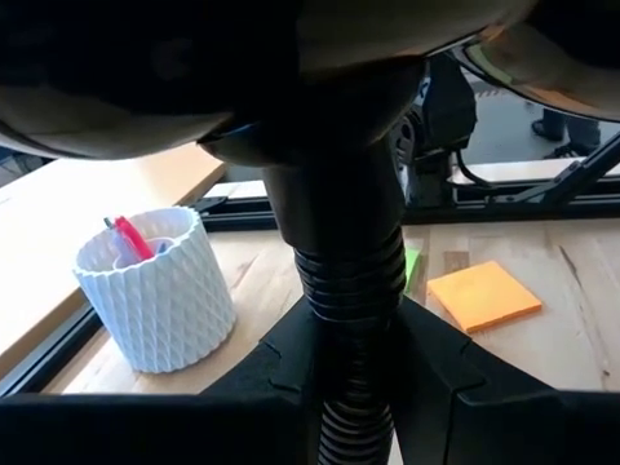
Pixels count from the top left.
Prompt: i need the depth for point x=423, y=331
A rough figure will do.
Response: Looks like 8 cm.

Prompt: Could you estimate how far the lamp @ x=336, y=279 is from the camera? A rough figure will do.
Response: Estimated at 8 cm.

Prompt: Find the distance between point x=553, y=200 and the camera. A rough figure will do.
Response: I'd estimate 47 cm.

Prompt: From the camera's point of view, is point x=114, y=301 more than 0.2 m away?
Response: yes

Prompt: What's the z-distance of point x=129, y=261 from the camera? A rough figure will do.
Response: Approximately 40 cm.

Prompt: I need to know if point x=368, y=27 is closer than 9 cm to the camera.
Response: yes

